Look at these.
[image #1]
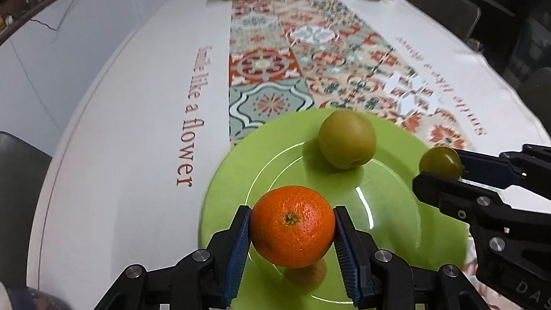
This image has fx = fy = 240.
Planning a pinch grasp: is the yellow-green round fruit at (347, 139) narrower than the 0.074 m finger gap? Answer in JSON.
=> {"estimate": true}
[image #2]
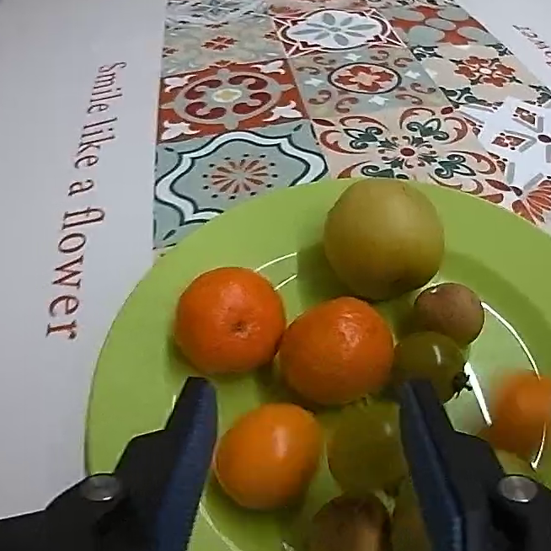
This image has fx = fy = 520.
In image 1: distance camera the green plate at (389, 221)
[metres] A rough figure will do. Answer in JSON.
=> {"estimate_m": 0.18}
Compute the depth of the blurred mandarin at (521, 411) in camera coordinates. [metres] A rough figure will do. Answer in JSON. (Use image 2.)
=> {"estimate_m": 0.16}
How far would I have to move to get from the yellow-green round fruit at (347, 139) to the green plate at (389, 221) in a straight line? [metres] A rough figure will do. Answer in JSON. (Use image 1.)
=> {"estimate_m": 0.08}
